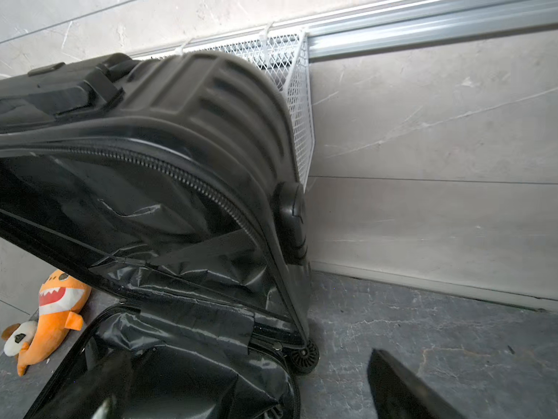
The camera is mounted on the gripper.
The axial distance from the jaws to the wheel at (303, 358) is 20.8 cm.
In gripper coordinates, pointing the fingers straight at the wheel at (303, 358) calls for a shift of 7.8 cm right and 28.8 cm down.
